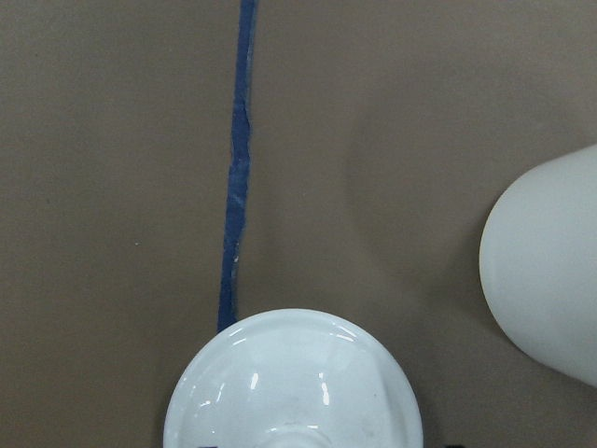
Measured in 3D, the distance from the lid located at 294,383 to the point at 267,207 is 77 millimeters.
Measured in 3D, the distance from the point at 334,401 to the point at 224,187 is 105 millimeters.
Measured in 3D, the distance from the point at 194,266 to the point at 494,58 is 173 millimeters.
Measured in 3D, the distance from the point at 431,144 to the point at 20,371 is 215 millimeters.
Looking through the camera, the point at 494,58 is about 206 millimeters away.
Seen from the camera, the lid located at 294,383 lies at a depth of 176 millimeters.
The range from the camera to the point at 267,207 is 201 millimeters.
